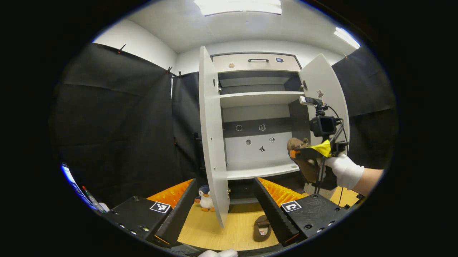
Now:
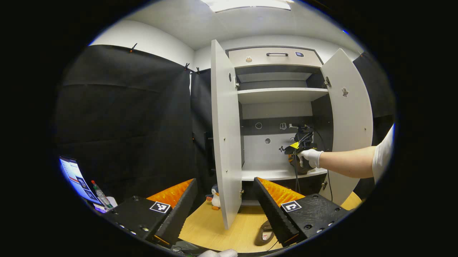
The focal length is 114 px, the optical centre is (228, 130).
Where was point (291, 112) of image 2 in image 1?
[269, 115]
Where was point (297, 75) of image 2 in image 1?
[276, 79]
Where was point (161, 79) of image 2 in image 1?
[145, 83]
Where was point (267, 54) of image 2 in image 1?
[249, 60]
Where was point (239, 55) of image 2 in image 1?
[222, 61]
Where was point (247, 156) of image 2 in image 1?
[229, 157]
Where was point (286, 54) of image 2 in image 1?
[267, 60]
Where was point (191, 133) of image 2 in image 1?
[172, 137]
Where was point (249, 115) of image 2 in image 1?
[230, 118]
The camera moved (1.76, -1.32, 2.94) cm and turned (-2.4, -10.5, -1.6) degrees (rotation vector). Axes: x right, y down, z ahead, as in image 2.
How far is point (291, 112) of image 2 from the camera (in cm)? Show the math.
Same point in image 1: (269, 115)
Lens distortion: too large to triangulate
Estimated depth ≈ 65.5 cm
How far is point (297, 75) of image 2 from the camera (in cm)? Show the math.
Same point in image 1: (276, 79)
Lens distortion: too large to triangulate
Estimated depth ≈ 52.9 cm
